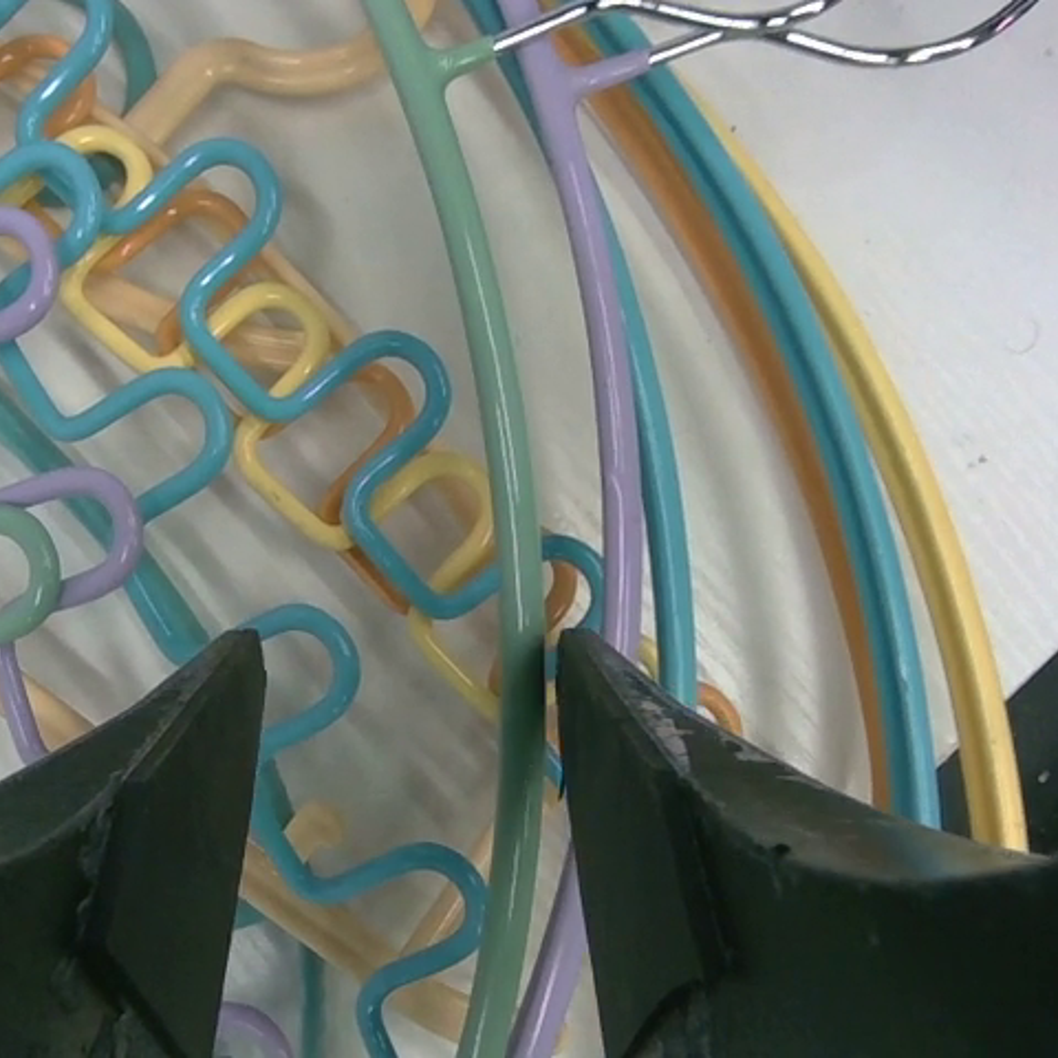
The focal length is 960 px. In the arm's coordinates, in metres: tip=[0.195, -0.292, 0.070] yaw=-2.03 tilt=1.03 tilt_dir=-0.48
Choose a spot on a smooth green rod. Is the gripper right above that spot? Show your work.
Smooth green rod: at (422, 67)
Going straight down, the gripper lands at: (399, 656)
Offset right in the picture ~ 0.003 m
Offset up in the picture ~ 0.103 m
Picture right, in the arm's axes = (cos(yaw), sin(yaw)) = (cos(-2.03), sin(-2.03)) = (-0.443, -0.896)
Picture up, in the arm's axes = (-sin(yaw), cos(yaw)) = (0.896, -0.443)
Move = offset right * picture right + offset up * picture up = 0.003 * (-0.443, -0.896) + 0.103 * (0.896, -0.443) = (0.091, -0.048) m
Goal = tip + move = (0.195, -0.292) + (0.091, -0.048) = (0.286, -0.340) m
Distance to move = sqrt(0.091**2 + (-0.048)**2) = 0.103 m
Lined up (within 0.02 m)? 0.103 >= 0.02, so no
